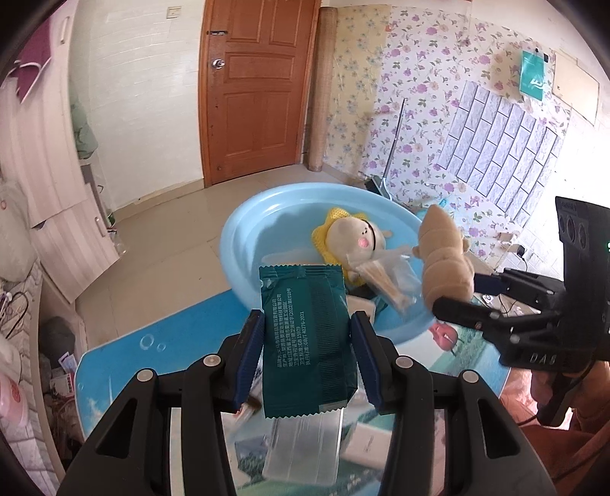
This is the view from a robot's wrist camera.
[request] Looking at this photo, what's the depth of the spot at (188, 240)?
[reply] Close to 44.6 inches.
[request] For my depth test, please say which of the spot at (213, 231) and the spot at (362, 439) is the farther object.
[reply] The spot at (213, 231) is farther.
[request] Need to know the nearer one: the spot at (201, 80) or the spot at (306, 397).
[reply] I'd say the spot at (306, 397).
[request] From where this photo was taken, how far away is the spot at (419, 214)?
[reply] It's roughly 49.6 inches from the lens.
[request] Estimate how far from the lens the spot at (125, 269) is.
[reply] It's about 36.6 inches away.
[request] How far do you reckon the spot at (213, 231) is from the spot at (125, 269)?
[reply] About 21.2 inches.
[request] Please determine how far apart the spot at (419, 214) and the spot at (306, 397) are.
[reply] Best guess: 54.2 inches.
